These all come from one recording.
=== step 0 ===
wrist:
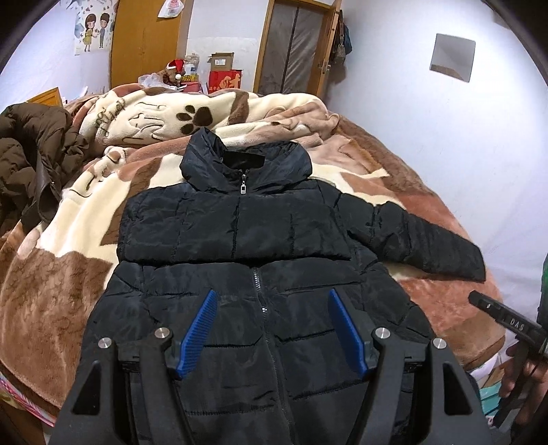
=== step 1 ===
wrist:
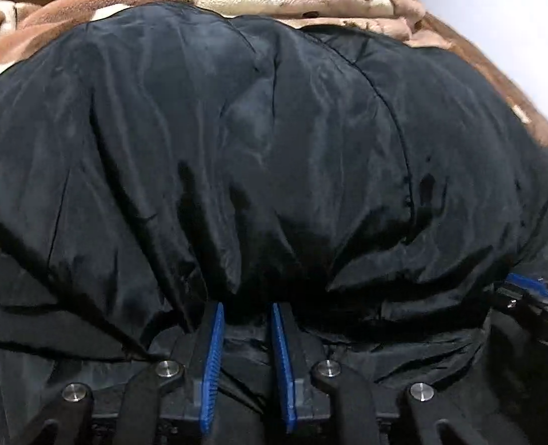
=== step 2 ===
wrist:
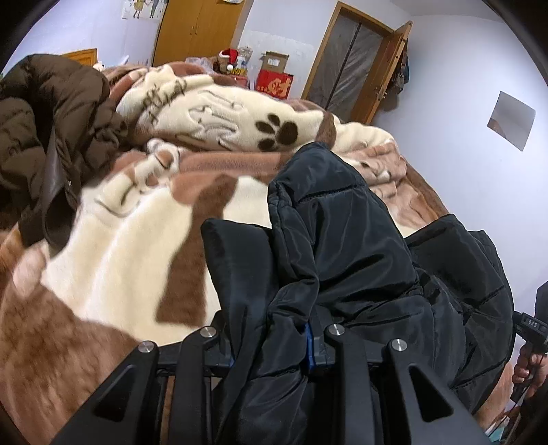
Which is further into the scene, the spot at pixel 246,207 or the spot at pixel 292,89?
the spot at pixel 292,89

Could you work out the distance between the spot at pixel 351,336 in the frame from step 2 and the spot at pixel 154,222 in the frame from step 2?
around 34.6 centimetres

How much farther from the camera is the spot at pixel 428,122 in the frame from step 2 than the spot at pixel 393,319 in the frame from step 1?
126.4 centimetres

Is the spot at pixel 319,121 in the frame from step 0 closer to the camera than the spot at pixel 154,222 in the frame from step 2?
no

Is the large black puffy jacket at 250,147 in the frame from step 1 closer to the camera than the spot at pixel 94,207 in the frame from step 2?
yes

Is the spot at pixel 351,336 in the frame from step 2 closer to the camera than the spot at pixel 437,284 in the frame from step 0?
yes

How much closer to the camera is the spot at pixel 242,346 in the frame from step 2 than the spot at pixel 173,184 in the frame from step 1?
2.2 centimetres

